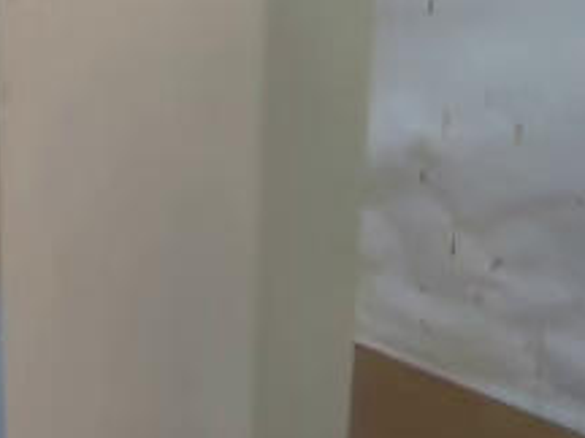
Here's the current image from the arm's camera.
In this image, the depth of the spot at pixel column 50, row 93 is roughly 2.0 in.
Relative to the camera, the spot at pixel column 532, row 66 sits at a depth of 19.4 in.
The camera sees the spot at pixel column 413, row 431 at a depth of 18.9 in.
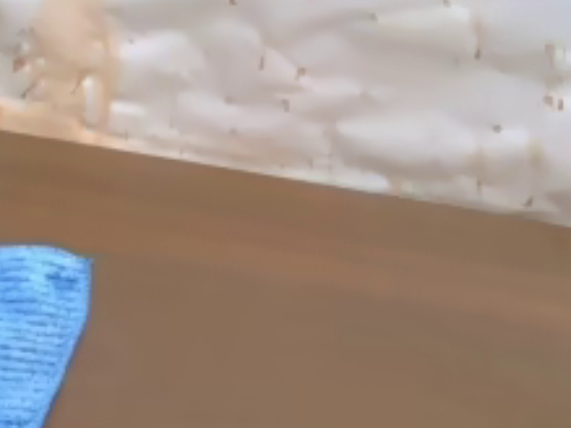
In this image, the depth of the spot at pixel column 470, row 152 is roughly 24.4 in.
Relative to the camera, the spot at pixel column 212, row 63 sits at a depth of 23.2 in.
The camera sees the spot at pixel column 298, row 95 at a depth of 23.6 in.
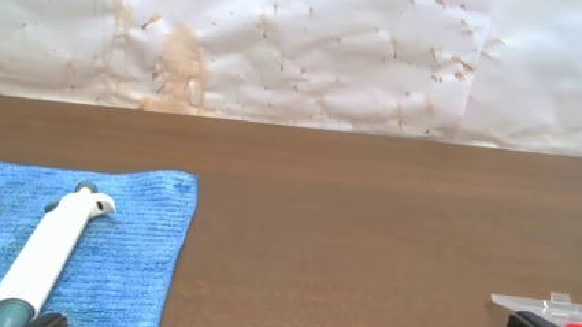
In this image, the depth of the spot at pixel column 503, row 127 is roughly 24.9 in.
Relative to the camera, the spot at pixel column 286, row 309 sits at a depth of 12.7 in.
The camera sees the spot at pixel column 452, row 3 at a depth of 22.0 in.
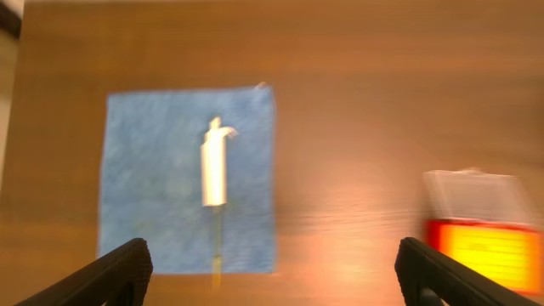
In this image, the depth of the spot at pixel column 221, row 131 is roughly 17.5 in.
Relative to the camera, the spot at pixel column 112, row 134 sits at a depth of 18.6 in.
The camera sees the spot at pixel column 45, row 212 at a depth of 18.3 in.
